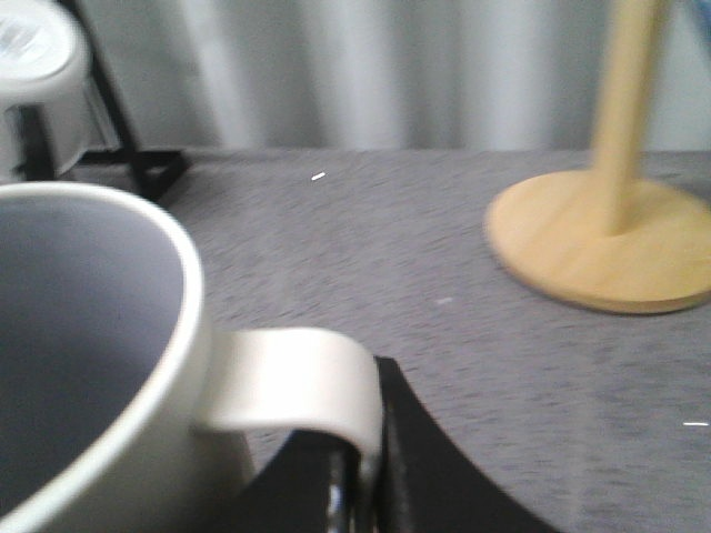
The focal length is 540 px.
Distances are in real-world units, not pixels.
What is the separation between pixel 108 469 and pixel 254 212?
349 millimetres

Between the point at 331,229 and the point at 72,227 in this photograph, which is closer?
the point at 72,227

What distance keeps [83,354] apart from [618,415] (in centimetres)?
19.5

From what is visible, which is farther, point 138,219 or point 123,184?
point 123,184

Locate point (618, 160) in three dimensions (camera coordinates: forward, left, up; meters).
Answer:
(0.262, -0.123, 0.045)

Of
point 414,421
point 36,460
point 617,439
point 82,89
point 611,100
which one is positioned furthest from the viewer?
point 82,89

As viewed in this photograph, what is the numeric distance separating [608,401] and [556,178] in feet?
0.55

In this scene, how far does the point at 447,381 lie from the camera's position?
24.3cm

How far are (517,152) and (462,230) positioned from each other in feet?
0.40

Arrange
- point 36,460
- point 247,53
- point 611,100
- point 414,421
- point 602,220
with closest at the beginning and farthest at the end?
point 414,421, point 36,460, point 611,100, point 602,220, point 247,53

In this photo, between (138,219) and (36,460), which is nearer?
(138,219)

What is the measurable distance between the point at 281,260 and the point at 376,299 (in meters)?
0.07

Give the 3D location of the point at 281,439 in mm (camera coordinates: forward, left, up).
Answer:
(226, 33, -76)

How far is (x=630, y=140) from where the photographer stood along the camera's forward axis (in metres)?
0.25

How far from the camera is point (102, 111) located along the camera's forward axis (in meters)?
0.37

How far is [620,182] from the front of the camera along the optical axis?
10.52 inches

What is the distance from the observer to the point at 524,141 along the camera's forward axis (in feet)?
1.41

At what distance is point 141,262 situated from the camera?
0.323 feet

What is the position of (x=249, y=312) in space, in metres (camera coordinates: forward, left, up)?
(0.301, 0.061, -0.032)

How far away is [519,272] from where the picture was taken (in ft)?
0.94

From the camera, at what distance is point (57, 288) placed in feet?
0.34

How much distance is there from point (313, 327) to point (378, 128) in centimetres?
24.2

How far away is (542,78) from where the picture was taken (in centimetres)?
39.8
